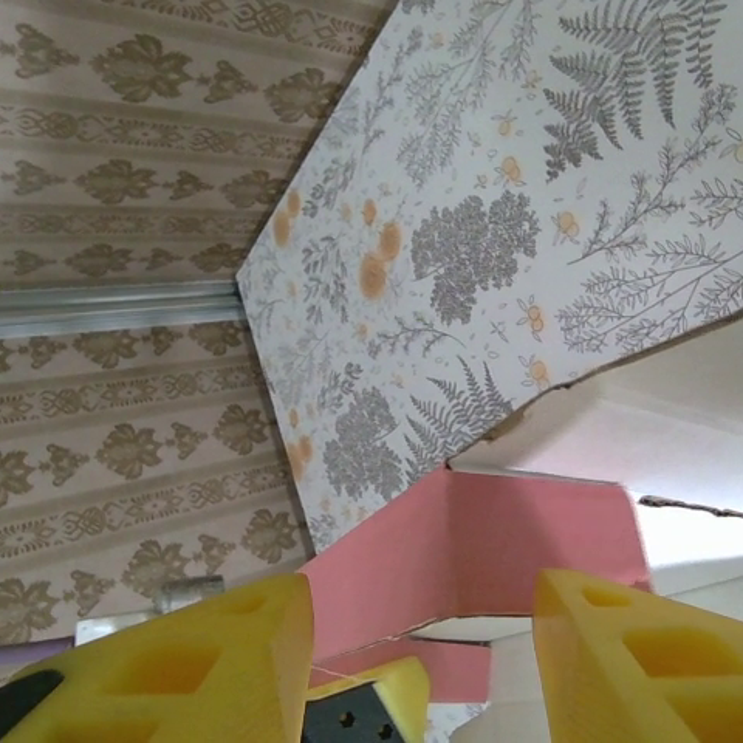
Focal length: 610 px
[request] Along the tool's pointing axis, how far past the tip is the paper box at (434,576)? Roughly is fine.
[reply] 1 centimeter
